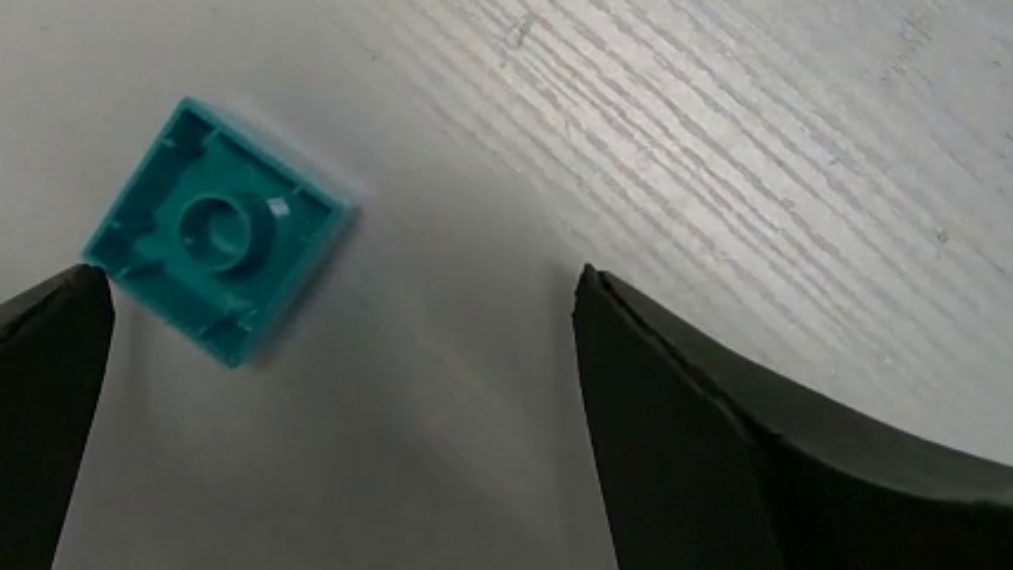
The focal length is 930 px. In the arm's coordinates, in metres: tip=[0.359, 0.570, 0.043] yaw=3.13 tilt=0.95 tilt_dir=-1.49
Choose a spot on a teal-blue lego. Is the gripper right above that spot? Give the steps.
Teal-blue lego: at (215, 232)
Spot straight below the gripper: (356, 288)
Gap right in the image ~ -0.020 m
Gap up in the image ~ 0.010 m
Image right, in the arm's axes = (cos(yaw), sin(yaw)) = (cos(3.13), sin(3.13)) = (-1.000, 0.012)
Image up, in the arm's axes = (-sin(yaw), cos(yaw)) = (-0.012, -1.000)
Move = gap right * image right + gap up * image up = -0.020 * (-1.000, 0.012) + 0.010 * (-0.012, -1.000) = (0.020, -0.010) m
Target = tip + move = (0.359, 0.570) + (0.020, -0.010) = (0.379, 0.560) m
Length of the move = sqrt(0.020**2 + (-0.010)**2) = 0.022 m
Lined up (within 0.02 m)? 0.022 >= 0.02, so no
